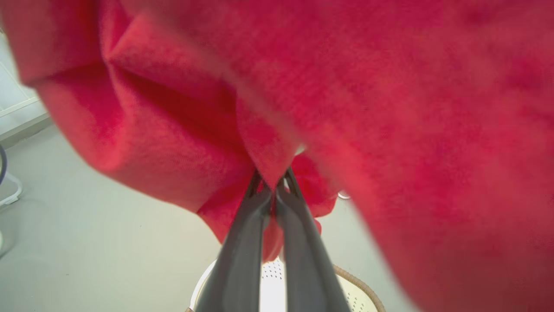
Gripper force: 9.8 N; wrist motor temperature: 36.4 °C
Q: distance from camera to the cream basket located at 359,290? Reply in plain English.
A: 33.0 centimeters from the camera.
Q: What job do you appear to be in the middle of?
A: I seem to be lifting or moving a piece of red fabric with my gripper.
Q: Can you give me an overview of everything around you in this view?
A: Red fabric fills much of the view, hanging in folds and pinched between the dark fingers of my gripper. Below it is a pale, smooth floor with part of a round, cream-coloured container with small holes at the bottom. At the left edge there are some white and dark items that are only partly in view.
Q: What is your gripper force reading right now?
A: My gripper force reads 9.8 N.
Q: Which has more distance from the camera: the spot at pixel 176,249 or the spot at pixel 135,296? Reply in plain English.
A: That would be the spot at pixel 176,249.
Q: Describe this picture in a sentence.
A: A dark gripper holds a bunched piece of red cloth above a pale floor, with a light-coloured, perforated round container partly visible below.
